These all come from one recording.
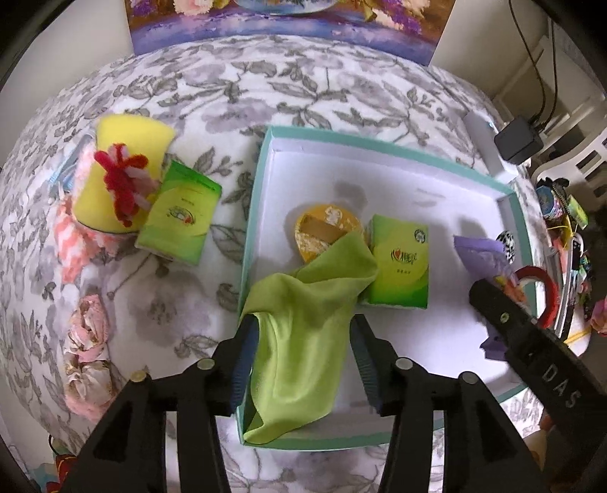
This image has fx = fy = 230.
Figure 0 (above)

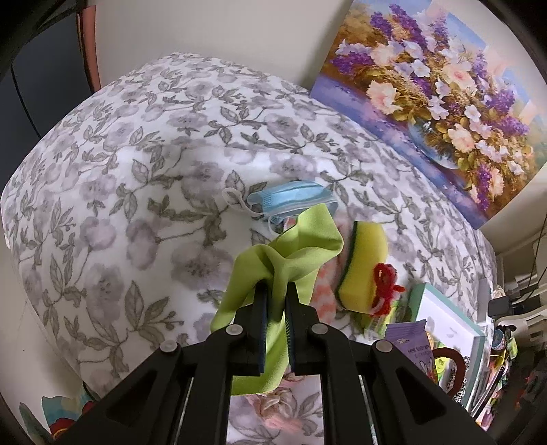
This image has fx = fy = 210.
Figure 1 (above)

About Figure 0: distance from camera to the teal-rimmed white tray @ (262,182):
16.5 cm
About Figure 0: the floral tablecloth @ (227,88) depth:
21.3 cm
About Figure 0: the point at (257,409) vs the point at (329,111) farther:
the point at (329,111)
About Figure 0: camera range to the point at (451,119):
24.3 cm
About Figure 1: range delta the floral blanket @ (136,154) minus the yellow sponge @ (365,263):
5.9 cm
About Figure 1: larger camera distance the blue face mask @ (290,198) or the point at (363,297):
the blue face mask @ (290,198)
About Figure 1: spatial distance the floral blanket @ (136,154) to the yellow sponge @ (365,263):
35.0 cm
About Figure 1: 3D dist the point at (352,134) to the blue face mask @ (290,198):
27.0 cm
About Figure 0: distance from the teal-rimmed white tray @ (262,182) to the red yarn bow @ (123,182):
10.0 cm
